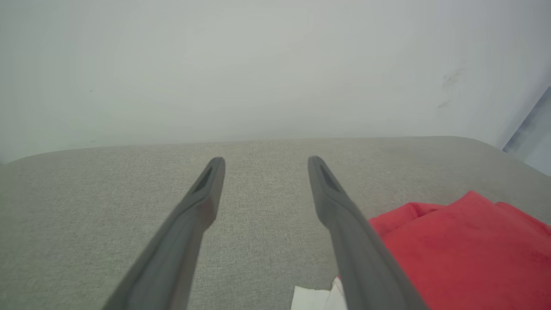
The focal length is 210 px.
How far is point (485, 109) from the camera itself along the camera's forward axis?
772 millimetres

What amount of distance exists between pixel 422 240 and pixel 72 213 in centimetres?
41.4

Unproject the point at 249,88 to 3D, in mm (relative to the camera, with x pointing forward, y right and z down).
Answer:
(559, -65, -160)

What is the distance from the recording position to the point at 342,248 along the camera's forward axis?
0.07 metres

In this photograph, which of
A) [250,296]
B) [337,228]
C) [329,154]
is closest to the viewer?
[337,228]

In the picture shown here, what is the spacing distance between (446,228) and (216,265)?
257 millimetres

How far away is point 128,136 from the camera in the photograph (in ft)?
1.87

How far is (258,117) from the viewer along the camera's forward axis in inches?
23.96

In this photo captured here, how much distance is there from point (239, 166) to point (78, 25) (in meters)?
0.46

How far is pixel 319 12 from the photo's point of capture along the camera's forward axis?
495 millimetres

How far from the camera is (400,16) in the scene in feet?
1.75

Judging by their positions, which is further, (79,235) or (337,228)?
(79,235)

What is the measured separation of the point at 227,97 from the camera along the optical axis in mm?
560

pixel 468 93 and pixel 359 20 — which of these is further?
pixel 468 93

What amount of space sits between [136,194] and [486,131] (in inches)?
47.98

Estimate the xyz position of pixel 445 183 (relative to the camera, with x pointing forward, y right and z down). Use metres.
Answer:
(0.348, 0.292, 0.059)

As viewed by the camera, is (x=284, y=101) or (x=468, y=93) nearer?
(x=284, y=101)

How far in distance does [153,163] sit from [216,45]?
0.31 metres

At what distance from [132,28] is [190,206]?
53.9cm

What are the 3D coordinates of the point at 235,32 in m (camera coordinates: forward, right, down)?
(0.485, -0.090, -0.268)

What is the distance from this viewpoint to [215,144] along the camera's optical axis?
0.41 metres

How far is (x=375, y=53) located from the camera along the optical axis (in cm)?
57.5

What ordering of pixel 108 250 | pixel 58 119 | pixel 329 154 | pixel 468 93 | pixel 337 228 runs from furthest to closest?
pixel 468 93
pixel 58 119
pixel 329 154
pixel 108 250
pixel 337 228
